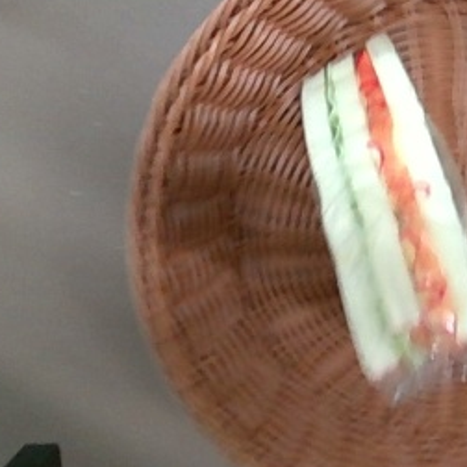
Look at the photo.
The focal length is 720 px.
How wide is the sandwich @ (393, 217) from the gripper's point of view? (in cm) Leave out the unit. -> 5.3
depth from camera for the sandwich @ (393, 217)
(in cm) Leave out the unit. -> 26.7
